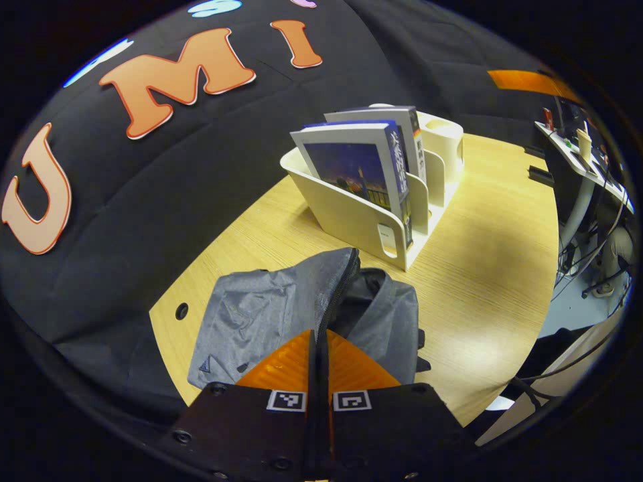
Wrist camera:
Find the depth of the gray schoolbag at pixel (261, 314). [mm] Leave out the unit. 346
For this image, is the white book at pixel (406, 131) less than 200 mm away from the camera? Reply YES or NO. NO.
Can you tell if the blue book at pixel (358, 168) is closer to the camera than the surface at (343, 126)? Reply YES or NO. NO.
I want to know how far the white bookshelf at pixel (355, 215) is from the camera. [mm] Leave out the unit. 312
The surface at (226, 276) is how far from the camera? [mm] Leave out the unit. 454
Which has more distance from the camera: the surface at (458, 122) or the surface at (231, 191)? surface at (458, 122)
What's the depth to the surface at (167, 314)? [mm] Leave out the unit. 477
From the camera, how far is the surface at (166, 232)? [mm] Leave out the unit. 478
